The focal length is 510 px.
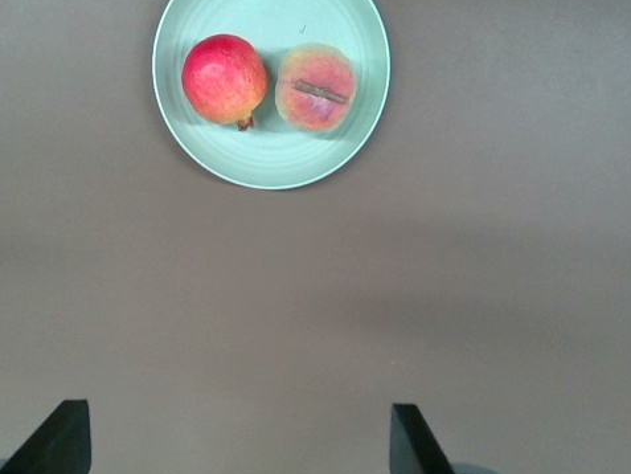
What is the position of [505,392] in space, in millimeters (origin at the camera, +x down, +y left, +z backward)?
(182, -222, -618)

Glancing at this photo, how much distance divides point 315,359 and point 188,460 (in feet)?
0.665

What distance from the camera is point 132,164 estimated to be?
516 mm

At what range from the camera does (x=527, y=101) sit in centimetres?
53.4

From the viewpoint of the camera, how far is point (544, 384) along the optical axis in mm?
619

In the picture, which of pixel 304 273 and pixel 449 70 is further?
pixel 304 273

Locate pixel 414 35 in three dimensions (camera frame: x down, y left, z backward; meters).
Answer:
(-0.199, -0.097, -0.507)

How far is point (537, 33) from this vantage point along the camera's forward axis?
20.37 inches

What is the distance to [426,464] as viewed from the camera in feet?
0.387

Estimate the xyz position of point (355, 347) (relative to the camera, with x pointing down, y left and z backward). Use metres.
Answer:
(0.125, -0.044, -0.589)

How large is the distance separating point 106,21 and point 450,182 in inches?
15.04

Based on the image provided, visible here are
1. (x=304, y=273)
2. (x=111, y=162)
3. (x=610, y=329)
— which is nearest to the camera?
(x=111, y=162)

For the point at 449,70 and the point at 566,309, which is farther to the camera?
the point at 566,309

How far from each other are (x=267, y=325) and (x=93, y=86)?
311 mm

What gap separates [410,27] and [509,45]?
102mm

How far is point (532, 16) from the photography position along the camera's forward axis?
51.2 centimetres

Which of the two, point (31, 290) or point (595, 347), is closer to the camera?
point (31, 290)

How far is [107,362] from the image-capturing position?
0.571 metres

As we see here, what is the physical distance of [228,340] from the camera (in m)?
0.576

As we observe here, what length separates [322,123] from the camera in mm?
467

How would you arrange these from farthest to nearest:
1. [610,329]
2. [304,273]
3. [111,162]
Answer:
[610,329]
[304,273]
[111,162]

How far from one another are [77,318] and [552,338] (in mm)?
539

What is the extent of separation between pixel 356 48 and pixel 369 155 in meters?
0.107
